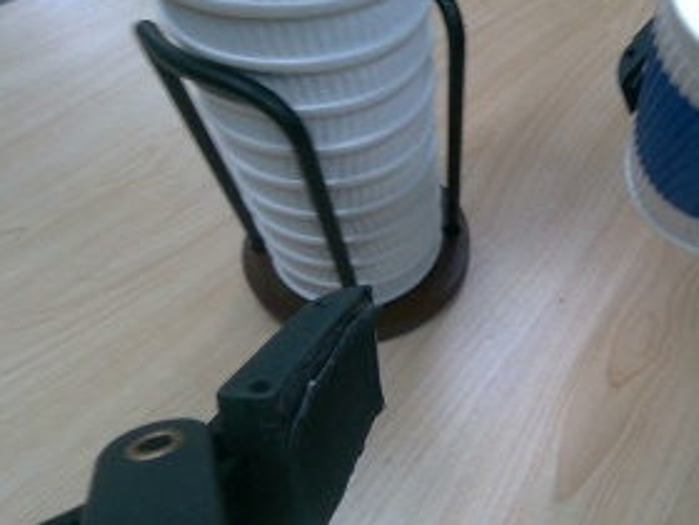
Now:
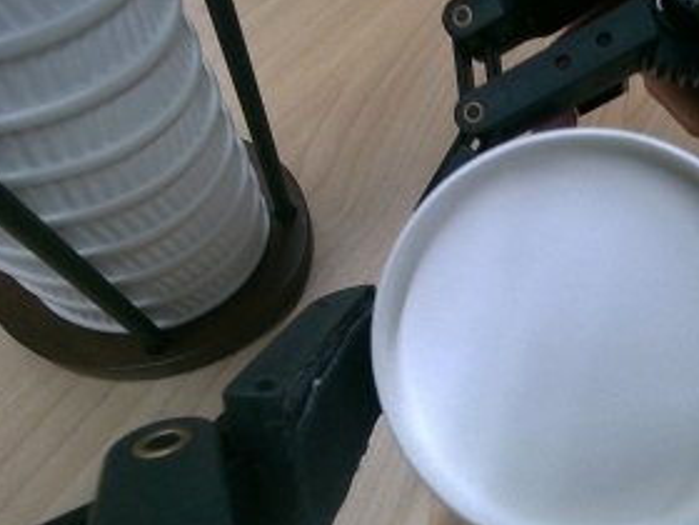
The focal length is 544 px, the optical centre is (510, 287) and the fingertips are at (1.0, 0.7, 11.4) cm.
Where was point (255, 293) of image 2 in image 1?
[428, 291]
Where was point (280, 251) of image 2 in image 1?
[448, 259]
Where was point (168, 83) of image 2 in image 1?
[404, 105]
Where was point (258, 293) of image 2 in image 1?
[430, 291]
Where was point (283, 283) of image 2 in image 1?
[446, 287]
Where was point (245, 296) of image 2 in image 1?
[420, 291]
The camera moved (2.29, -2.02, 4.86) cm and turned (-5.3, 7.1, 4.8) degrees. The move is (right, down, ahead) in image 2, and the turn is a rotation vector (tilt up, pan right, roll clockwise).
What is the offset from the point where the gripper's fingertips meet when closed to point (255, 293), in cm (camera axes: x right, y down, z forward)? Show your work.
Match in image 1: (428, 291)
Lens distortion: small
Without the rotation = (428, 291) rotated by (5.3, -7.1, -4.8) degrees = (356, 250)
Shift in x = 356 - 255 = 101 px
Pixels from centre = 356 - 510 = -154 px
Depth = (focal length × move right - pixels from centre × move ahead) / shift = (544 × 2.29 - (-154) × 4.86) / 101 = (1245.76 - (-748.44)) / 101 = 1994.2 / 101 = 19.7 cm
Right of the camera = (x - centre x) × depth / focal length = (255 - 510) × 19.7 / 544 = -9.2 cm
Down from the camera = (y - centre y) × depth / focal length = (293 - 287) × 19.7 / 544 = 0.2 cm
From the fingertips = (right, down, depth) - fingertips = (-9.2, 0.2, 19.7) - (1.0, 0.7, 11.4) = (-10.2, -0.5, 8.3) cm
Between the fingers? no
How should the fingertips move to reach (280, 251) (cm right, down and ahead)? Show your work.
Match in image 1: (448, 259)
Lens distortion: small
Without the rotation = (448, 259) rotated by (5.3, -7.1, -4.8) degrees = (373, 215)
Shift in x = 373 - 280 = 93 px
Pixels from centre = 373 - 510 = -137 px
Depth = (focal length × move right - pixels from centre × move ahead) / shift = (544 × 2.29 - (-137) × 4.86) / 93 = (1245.76 - (-665.82)) / 93 = 1911.58 / 93 = 20.6 cm
Right of the camera = (x - centre x) × depth / focal length = (280 - 510) × 20.6 / 544 = -8.7 cm
Down from the camera = (y - centre y) × depth / focal length = (251 - 287) × 20.6 / 544 = -1.4 cm
From the fingertips = (right, down, depth) - fingertips = (-8.7, -1.4, 20.6) - (1.0, 0.7, 11.4) = (-9.7, -2.1, 9.2) cm
Between the fingers? no
